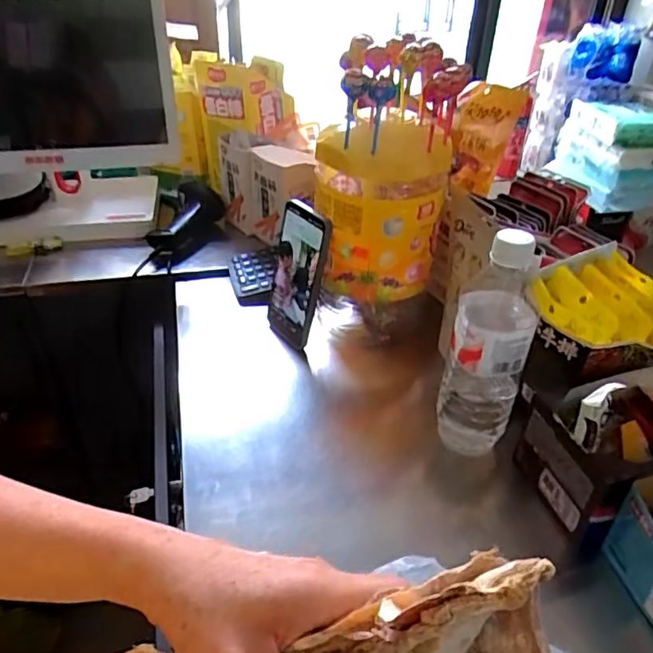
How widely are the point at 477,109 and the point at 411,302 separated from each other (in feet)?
0.898

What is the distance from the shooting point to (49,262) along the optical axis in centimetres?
82.8

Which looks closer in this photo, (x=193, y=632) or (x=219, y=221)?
(x=193, y=632)

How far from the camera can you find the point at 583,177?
6.968ft

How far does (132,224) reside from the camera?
0.826 metres

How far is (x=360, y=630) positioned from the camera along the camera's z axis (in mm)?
237

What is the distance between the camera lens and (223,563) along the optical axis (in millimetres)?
261

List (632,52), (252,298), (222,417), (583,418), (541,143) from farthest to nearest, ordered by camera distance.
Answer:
(541,143) → (632,52) → (222,417) → (252,298) → (583,418)

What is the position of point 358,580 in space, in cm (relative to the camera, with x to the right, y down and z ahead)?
(1.4, 11.7, 25.8)

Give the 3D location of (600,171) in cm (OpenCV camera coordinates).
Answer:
(102.4, -58.0, 209.7)

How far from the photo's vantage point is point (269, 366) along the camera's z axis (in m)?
0.972

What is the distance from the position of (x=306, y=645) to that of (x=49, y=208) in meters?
0.775

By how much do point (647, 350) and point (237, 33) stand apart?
5.774 ft

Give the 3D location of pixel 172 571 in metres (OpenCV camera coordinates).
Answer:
(-0.071, 0.112, 0.257)

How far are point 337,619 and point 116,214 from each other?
73.3 cm

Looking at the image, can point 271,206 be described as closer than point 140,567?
No

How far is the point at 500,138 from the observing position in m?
0.751

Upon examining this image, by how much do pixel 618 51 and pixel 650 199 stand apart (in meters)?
0.562

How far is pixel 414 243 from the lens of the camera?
58.9 centimetres

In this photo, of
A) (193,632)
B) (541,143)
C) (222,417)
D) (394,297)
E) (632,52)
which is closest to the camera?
(193,632)

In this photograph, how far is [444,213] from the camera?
65.6 centimetres

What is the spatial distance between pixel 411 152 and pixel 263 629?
437 mm
